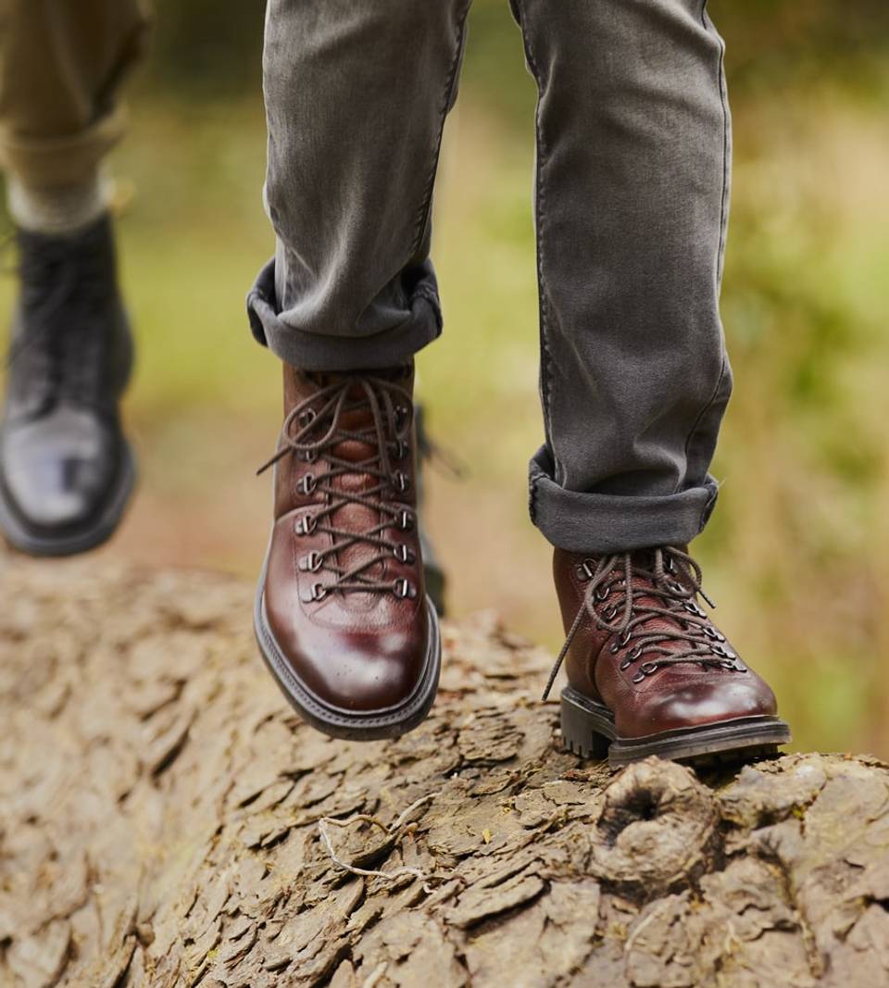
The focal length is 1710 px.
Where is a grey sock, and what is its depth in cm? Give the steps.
Pixel: (57, 205)
Endpoints: (9, 208), (107, 201)
Size in pixels = sqrt((107 - 9)^2 + (208 - 201)^2) = 98 px
True size ≈ 9.4 cm
Distance = focal length * true size / size in pixels = 1710 * 9.4 / 98 = 164.0 cm
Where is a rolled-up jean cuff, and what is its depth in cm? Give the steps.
Pixel: (340, 344)
Endpoints: (251, 327), (439, 335)
Size in pixels = sqrt((439 - 251)^2 + (335 - 327)^2) = 188 px
True size ≈ 12.2 cm
Distance = focal length * true size / size in pixels = 1710 * 12.2 / 188 = 111.0 cm
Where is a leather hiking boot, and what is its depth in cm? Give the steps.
Pixel: (349, 558)
Endpoints: (340, 374), (355, 739)
Size in pixels = sqrt((355 - 340)^2 + (739 - 374)^2) = 365 px
True size ≈ 23.8 cm
Distance = focal length * true size / size in pixels = 1710 * 23.8 / 365 = 111.5 cm
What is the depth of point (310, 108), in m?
0.994
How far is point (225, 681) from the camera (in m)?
1.428
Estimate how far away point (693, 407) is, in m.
1.061
